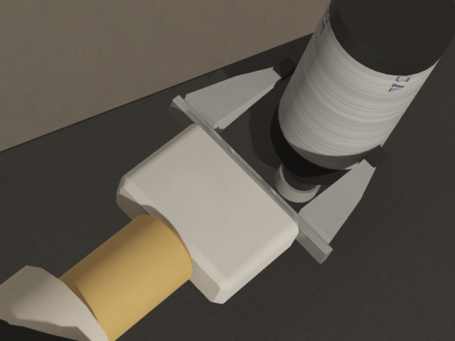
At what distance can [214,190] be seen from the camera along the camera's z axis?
79.0 centimetres

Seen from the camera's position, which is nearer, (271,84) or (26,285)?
(26,285)

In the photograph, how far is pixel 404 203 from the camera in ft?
3.16

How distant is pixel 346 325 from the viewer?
0.94 metres

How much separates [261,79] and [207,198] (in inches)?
3.83

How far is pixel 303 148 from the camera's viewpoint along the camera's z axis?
848mm

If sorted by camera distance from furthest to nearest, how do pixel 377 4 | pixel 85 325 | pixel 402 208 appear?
pixel 402 208
pixel 377 4
pixel 85 325

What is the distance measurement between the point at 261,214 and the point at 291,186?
0.460 ft

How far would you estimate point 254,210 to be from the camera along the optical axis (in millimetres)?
789

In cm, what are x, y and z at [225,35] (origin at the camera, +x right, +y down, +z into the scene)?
(-0.3, -17.3, 181.0)

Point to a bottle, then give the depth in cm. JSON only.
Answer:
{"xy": [354, 87], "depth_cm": 78.0}

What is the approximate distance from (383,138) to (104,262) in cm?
19.5

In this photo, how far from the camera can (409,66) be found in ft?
2.48

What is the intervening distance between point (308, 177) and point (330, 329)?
4.97 inches

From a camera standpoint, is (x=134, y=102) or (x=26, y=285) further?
(x=134, y=102)

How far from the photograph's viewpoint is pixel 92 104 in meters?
1.79

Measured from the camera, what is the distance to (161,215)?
776 millimetres

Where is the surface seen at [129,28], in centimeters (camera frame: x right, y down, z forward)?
(-12.7, -18.4, 182.0)
